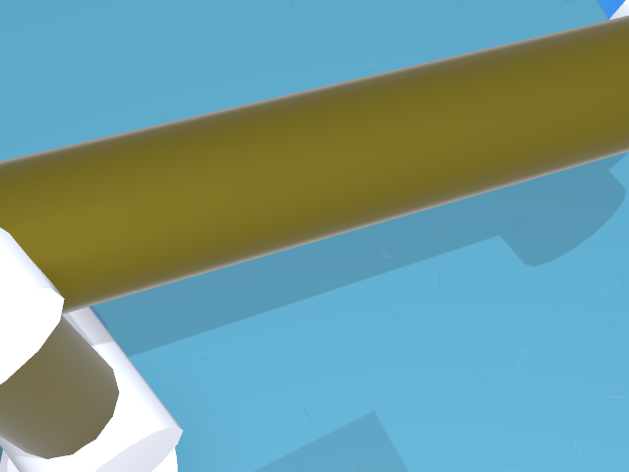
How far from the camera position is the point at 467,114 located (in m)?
0.531

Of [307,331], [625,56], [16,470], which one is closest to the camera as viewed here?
[625,56]

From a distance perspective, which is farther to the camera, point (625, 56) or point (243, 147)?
point (625, 56)

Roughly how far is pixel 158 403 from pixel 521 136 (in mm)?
202

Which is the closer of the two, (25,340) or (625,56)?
(25,340)

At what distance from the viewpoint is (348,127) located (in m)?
0.510

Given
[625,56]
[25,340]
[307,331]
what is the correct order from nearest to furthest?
[25,340], [625,56], [307,331]

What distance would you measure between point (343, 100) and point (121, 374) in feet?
0.619

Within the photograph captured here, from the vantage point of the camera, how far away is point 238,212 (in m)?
0.488

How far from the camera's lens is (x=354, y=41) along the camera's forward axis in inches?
34.98

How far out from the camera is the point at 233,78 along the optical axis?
87.5cm

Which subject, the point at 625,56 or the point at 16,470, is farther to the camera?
the point at 16,470

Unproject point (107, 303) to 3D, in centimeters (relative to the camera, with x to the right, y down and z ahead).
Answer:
(-10.6, 3.4, 82.0)

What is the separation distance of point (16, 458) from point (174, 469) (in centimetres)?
12.1

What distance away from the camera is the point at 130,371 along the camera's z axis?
0.657 m

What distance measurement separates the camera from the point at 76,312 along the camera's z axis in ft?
2.169

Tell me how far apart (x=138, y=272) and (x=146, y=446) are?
0.187 meters

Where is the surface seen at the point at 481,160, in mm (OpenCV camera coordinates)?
(56, -25, 536)

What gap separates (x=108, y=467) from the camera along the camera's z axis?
636mm

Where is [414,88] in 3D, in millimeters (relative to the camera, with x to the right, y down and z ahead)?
(33, -49, 528)

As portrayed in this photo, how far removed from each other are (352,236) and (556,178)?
0.116m

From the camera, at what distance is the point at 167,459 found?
75.4 centimetres

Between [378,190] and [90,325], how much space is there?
19.1 cm
